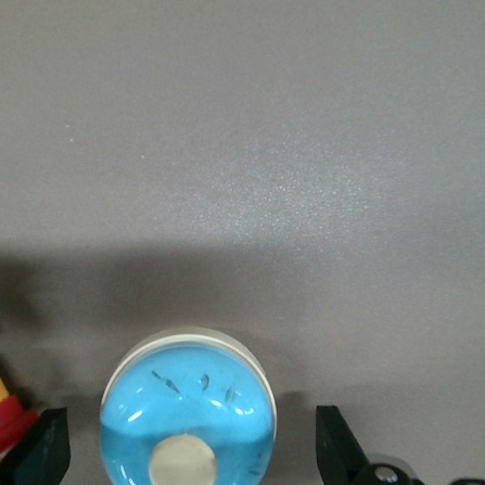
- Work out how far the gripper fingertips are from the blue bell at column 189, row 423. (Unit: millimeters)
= 44
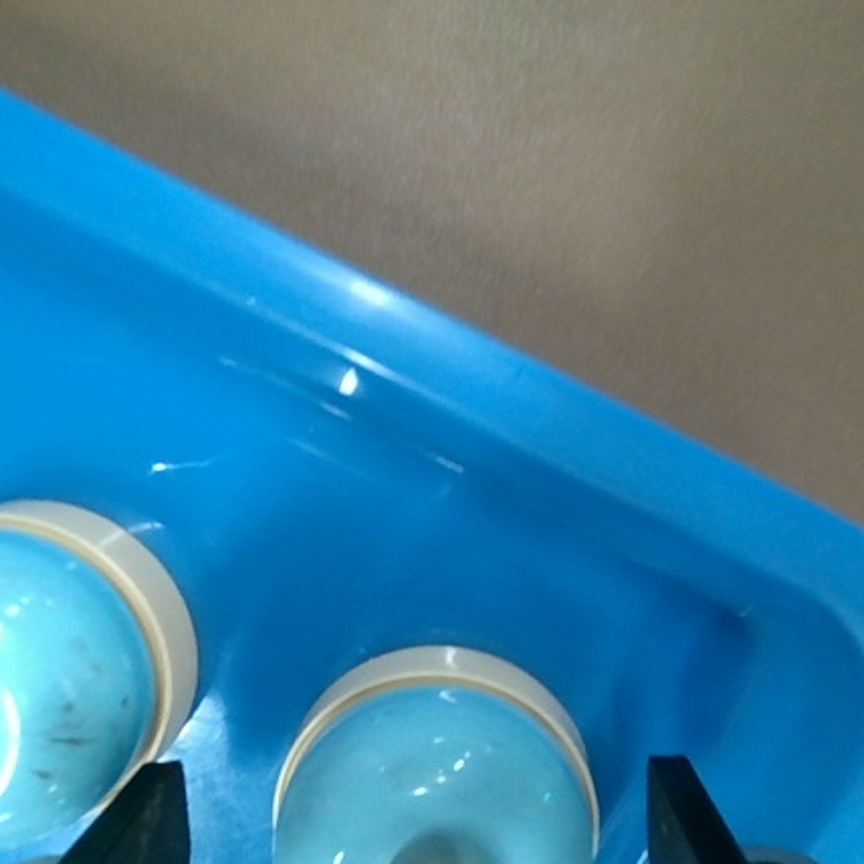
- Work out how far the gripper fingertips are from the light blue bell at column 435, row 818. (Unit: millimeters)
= 36
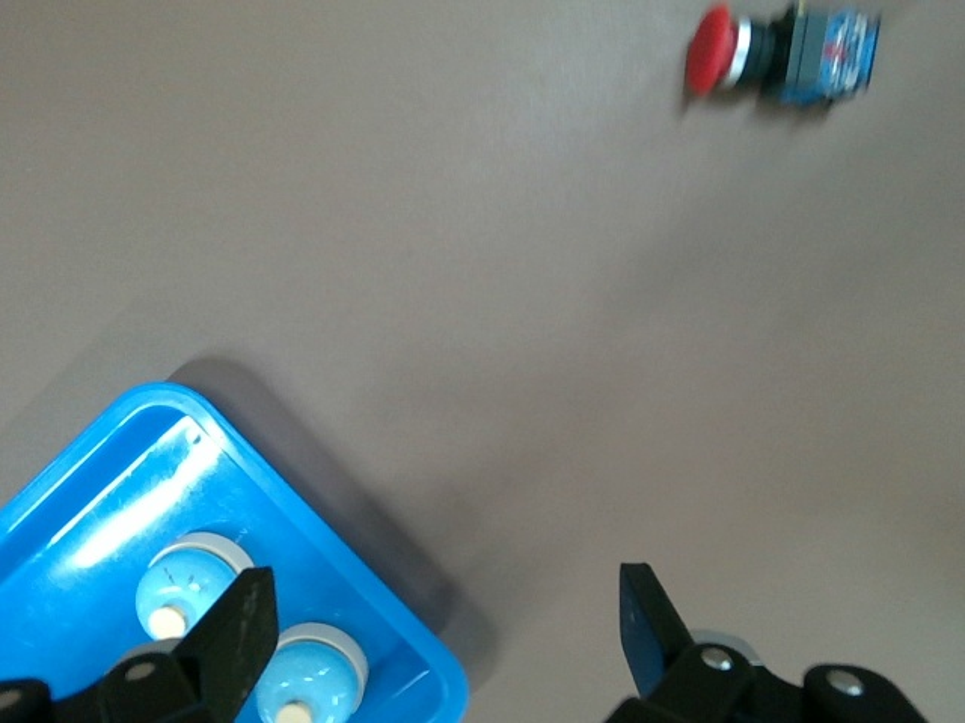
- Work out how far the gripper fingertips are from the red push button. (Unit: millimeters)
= 278
